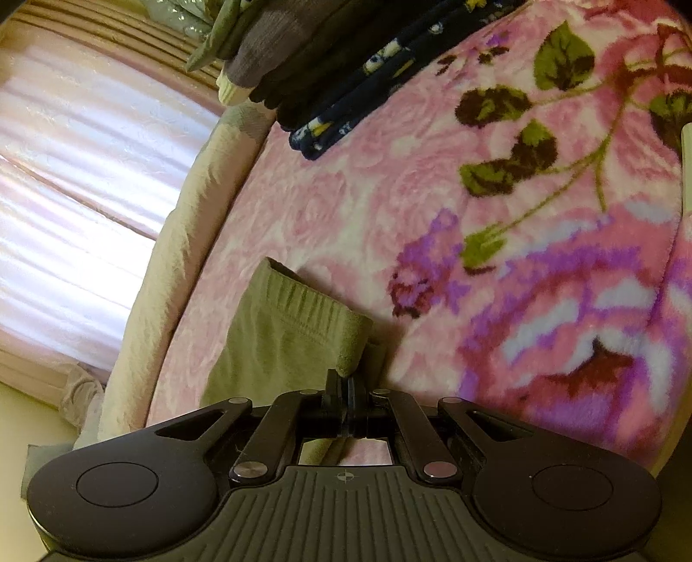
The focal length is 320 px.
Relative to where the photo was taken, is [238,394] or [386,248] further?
[238,394]

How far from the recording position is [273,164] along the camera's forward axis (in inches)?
20.88

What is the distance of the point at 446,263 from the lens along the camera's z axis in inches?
5.98

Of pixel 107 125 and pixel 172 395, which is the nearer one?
pixel 172 395

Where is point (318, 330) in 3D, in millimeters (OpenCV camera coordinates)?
(-14, 15, 166)

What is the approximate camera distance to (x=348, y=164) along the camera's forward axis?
281 mm

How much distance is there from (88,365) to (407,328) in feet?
7.302

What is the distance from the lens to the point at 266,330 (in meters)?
0.220

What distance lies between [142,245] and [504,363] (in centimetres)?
195.3

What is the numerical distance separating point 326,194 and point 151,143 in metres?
1.746

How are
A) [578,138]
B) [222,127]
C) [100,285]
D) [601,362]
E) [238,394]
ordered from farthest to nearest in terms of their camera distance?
[100,285]
[222,127]
[238,394]
[578,138]
[601,362]

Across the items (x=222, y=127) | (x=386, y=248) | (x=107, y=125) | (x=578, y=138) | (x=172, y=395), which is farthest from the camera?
(x=107, y=125)

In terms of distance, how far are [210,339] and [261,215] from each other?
19.1cm

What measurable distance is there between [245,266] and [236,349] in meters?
0.182

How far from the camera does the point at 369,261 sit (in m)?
0.202

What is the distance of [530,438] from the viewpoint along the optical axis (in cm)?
6.3

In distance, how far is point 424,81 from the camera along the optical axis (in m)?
0.232

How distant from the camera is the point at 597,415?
7.5cm

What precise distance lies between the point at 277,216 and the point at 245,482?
36.8cm

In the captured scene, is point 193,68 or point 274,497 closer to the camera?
point 274,497

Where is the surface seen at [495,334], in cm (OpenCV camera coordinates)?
(5.9, 1.3, 11.8)

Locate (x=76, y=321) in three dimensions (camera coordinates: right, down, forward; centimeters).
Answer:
(-164.3, 12.9, 147.3)

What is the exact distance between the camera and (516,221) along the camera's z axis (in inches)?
5.00
